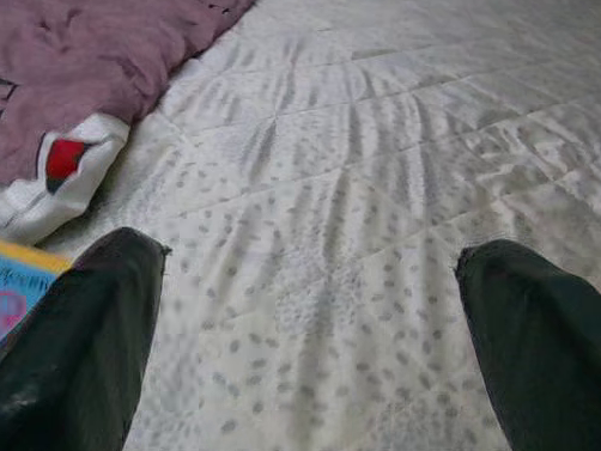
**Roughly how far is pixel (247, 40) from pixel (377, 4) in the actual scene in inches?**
12.5

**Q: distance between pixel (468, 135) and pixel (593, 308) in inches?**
18.1

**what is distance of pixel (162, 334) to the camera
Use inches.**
10.0

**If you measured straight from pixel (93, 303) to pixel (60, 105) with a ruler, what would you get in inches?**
12.5

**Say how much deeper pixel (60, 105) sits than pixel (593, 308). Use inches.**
10.4

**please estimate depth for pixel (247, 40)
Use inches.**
23.4

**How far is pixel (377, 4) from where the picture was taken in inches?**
31.8

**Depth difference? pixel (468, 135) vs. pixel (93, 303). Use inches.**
17.1

